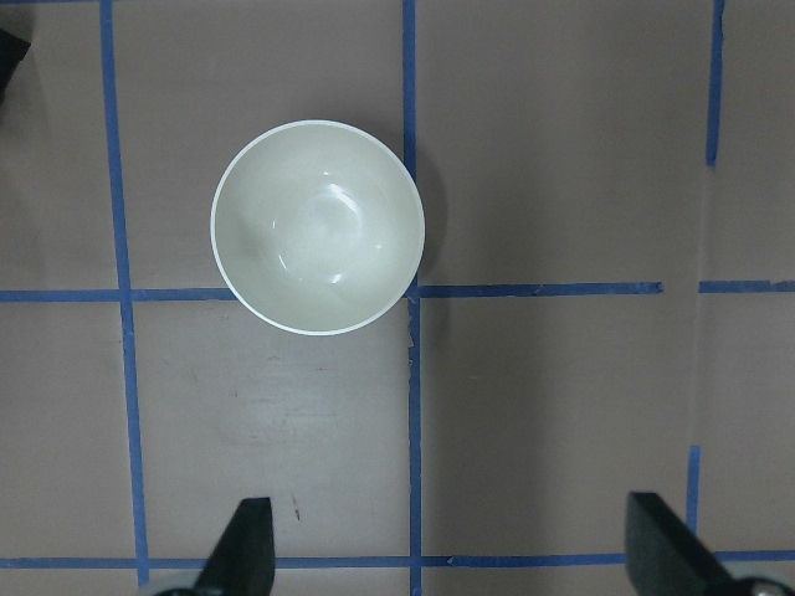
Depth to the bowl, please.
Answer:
46.9 cm or so.
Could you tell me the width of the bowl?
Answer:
Just about 15.0 cm.
